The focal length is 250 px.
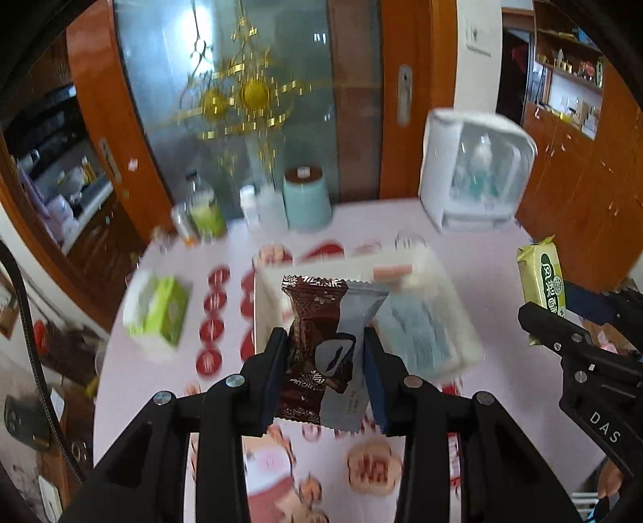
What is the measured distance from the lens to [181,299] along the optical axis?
464 mm

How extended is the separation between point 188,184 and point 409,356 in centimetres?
56.5

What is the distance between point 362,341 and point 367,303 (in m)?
0.018

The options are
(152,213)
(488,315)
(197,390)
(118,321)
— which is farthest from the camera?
(152,213)

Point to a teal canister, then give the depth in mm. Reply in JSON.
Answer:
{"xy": [307, 196], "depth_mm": 534}

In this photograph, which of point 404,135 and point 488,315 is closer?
point 488,315

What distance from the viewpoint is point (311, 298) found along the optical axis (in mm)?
114

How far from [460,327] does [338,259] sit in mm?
236

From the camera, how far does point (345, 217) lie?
630 mm

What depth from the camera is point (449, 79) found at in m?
0.402

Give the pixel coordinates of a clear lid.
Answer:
[474, 169]

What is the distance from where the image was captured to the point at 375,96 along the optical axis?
0.478m

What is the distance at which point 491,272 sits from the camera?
0.477 meters

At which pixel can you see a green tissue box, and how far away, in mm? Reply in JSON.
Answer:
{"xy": [160, 309], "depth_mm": 395}

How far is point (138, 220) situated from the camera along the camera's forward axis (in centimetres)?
61.9

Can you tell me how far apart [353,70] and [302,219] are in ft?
1.293

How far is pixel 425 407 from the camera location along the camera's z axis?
0.061 m

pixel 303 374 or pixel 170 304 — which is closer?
pixel 303 374

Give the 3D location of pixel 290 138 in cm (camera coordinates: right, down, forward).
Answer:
(-7.2, -33.2, 54.5)

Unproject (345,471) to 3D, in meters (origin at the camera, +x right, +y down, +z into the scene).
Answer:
(0.036, 0.285, 0.269)
